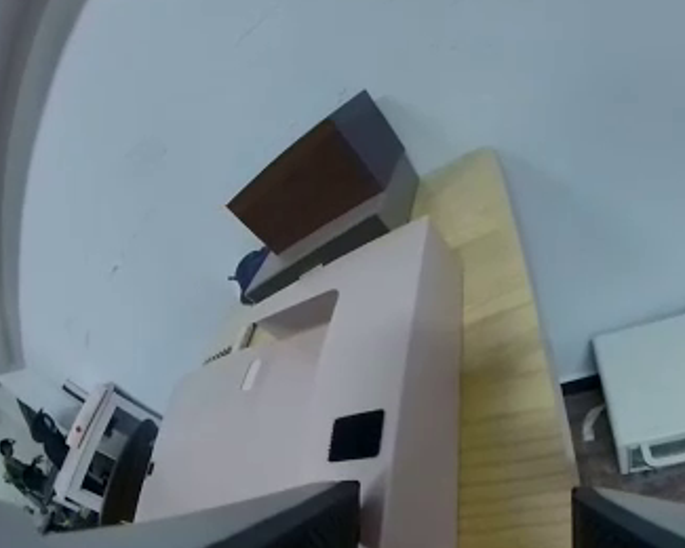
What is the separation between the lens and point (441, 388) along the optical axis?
15.5 centimetres

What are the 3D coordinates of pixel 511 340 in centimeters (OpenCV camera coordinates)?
(9.8, 3.8, 16.8)

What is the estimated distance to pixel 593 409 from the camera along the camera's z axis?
655 millimetres

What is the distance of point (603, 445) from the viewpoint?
568mm

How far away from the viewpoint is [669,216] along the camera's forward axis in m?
0.339

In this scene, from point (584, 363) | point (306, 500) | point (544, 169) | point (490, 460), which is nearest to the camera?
point (306, 500)

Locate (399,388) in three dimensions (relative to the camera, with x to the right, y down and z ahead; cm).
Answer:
(2.0, 4.3, 11.4)

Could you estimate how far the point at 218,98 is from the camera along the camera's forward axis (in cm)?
49.2

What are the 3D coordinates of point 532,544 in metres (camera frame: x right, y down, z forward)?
(0.069, 0.112, 0.085)

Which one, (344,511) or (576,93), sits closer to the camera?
(344,511)

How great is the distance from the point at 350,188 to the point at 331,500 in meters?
0.339

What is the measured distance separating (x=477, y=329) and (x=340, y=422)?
0.388 feet

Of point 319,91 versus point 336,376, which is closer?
point 336,376

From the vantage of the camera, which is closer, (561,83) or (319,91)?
(561,83)

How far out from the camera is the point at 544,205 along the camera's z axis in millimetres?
430

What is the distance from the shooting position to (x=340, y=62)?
0.409 meters

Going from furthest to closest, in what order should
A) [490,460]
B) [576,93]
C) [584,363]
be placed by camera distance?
1. [584,363]
2. [576,93]
3. [490,460]

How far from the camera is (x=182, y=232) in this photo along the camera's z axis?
2.313 feet

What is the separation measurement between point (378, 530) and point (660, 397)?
633 mm

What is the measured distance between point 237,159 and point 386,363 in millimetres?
522

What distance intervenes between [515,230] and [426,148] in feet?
0.829

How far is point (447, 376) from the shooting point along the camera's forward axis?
16.4 cm

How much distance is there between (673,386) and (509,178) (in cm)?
50.7
